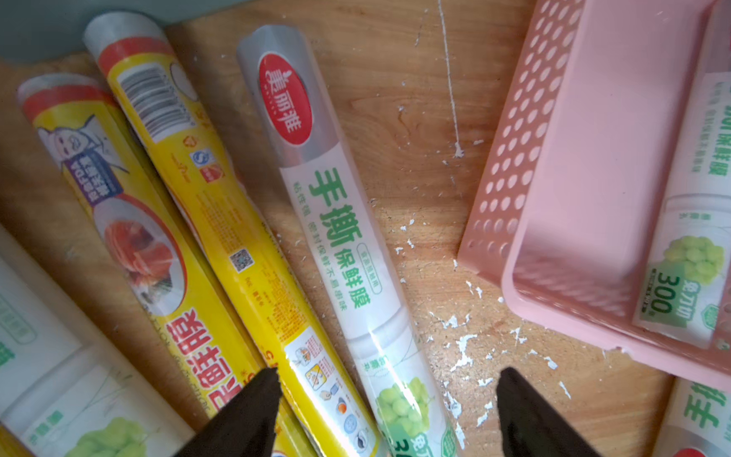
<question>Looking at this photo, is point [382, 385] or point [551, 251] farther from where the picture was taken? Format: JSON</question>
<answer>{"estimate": "point [551, 251]"}</answer>
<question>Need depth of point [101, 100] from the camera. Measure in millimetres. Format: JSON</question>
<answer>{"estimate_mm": 180}</answer>
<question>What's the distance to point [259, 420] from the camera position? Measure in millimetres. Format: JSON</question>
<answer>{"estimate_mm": 86}</answer>
